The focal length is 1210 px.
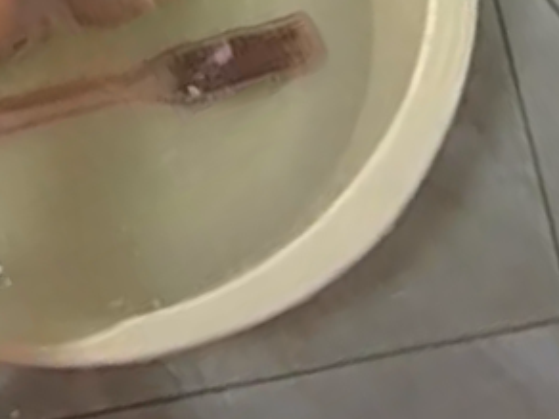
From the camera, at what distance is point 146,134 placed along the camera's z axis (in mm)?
742

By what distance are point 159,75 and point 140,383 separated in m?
0.187

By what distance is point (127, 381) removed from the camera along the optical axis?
29.02 inches

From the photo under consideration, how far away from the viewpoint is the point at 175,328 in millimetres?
577

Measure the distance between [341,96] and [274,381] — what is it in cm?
17.8

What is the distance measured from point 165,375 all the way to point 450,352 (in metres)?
0.174

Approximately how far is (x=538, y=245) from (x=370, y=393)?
138 millimetres

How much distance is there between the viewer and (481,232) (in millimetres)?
749

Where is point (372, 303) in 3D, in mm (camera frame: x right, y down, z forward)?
(56, 57, 739)

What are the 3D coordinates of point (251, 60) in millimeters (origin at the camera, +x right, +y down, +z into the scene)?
(-17, -90, 726)

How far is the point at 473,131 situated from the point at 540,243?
3.18 inches

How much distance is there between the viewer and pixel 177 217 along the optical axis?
722 millimetres

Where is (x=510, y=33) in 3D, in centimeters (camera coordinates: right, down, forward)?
(14.8, -11.3, 78.0)

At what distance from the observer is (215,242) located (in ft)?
2.341

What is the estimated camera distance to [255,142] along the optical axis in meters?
0.732

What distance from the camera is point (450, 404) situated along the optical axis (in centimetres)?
73.7

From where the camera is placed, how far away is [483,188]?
75.3cm

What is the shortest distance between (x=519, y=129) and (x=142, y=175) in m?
0.239
